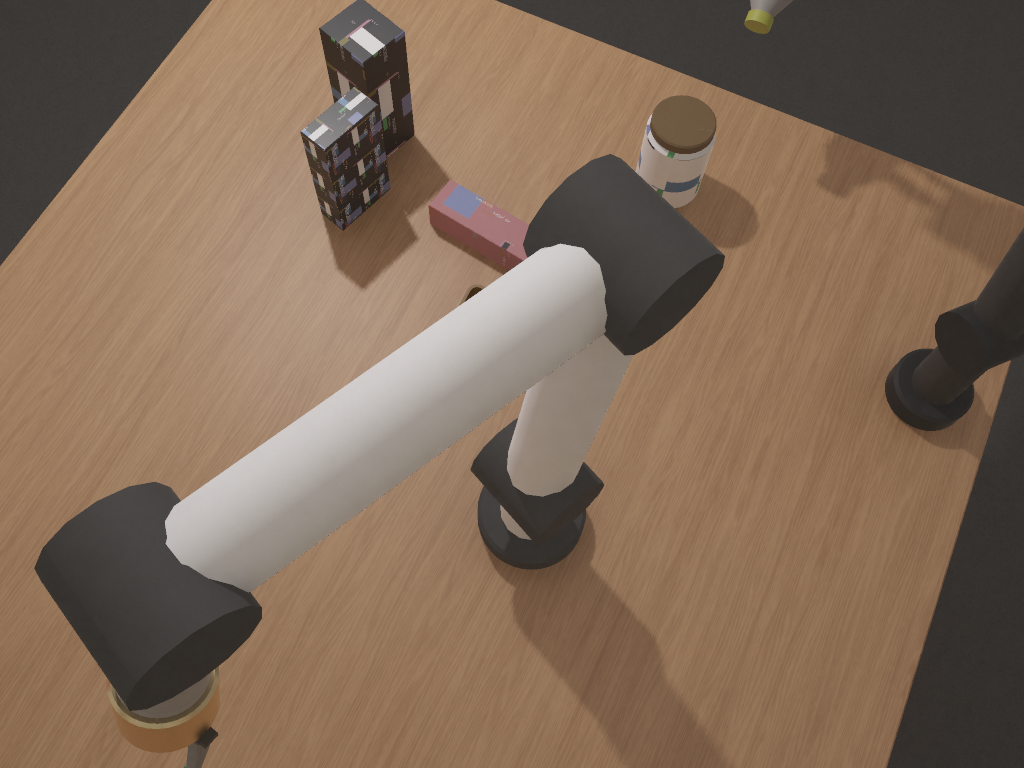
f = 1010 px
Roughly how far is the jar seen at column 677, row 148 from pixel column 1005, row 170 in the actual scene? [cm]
Roughly 135.9 cm in a straight line.
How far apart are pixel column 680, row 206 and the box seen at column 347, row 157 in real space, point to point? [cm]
That's roughly 42.3 cm.
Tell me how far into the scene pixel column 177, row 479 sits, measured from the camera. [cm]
About 112.5 cm.
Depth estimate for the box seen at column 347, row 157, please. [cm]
I'd estimate 115.4 cm.
